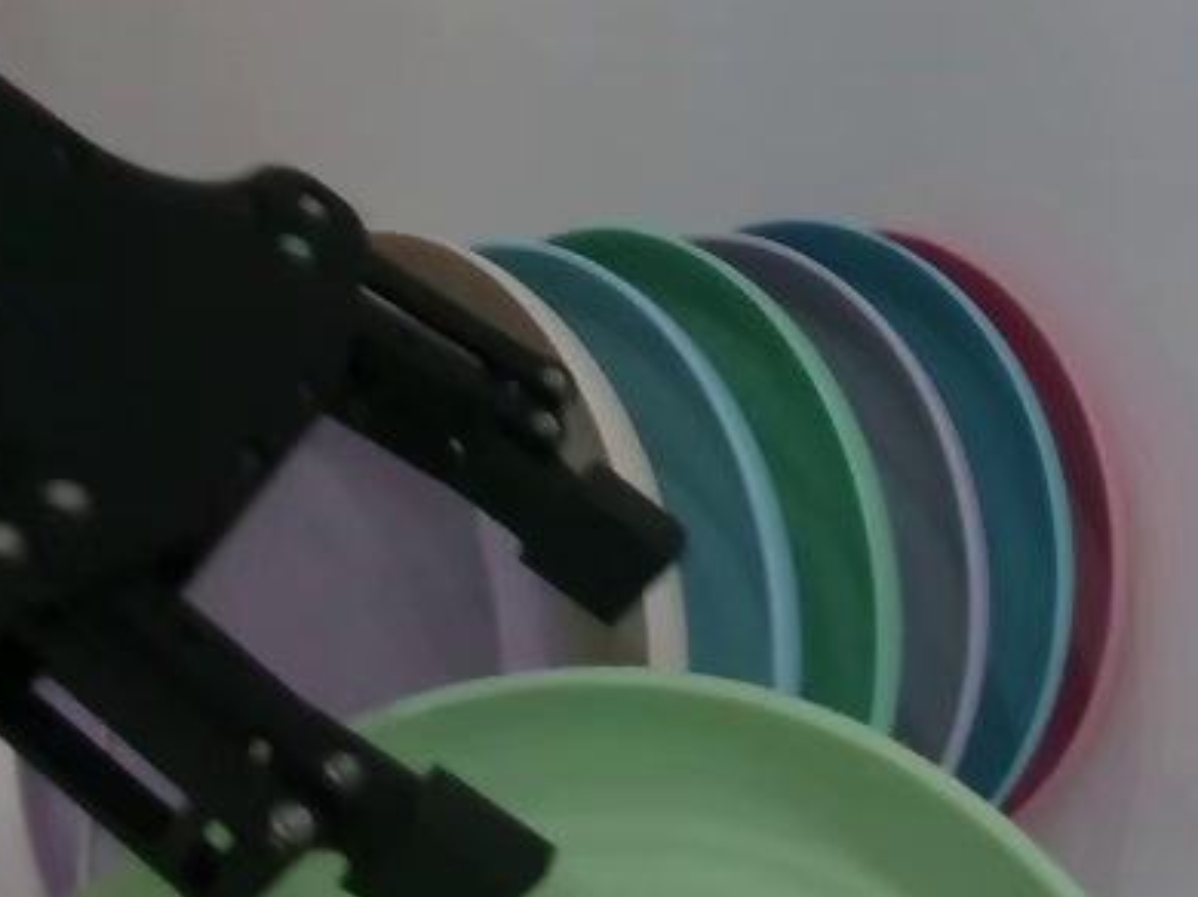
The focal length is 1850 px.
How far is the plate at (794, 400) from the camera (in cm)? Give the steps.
True size ≈ 12.7 cm
Edges: (658, 237), (898, 684)
Size in the image = sqrt((898 - 658)^2 + (684 - 237)^2) = 507 px
Depth = focal length * true size / size in the image = 1850 * 12.7 / 507 = 46.3 cm
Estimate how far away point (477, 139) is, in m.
0.692
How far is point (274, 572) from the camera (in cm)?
44.1
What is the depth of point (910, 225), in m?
0.554
